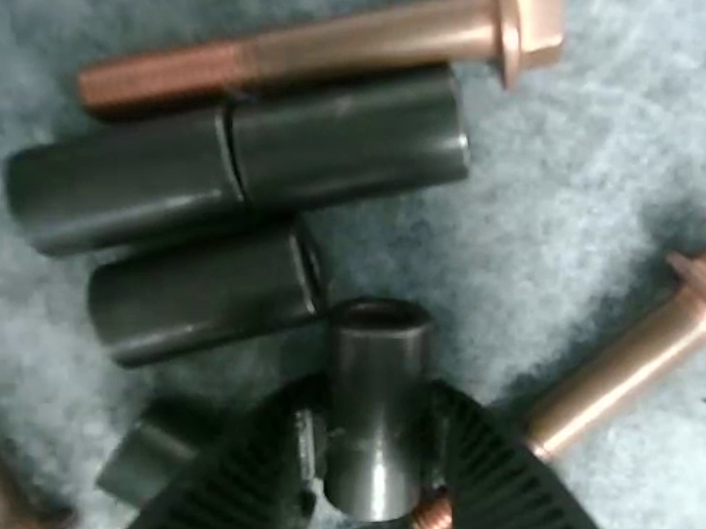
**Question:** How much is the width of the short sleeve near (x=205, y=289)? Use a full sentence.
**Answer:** The span of the short sleeve near (x=205, y=289) from edge to edge is 16 millimetres.

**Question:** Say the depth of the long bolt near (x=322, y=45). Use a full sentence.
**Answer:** In camera coordinates, the long bolt near (x=322, y=45) has a depth of 94 millimetres.

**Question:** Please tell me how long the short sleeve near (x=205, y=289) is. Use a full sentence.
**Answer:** The longest side of the short sleeve near (x=205, y=289) is approximately 34 millimetres.

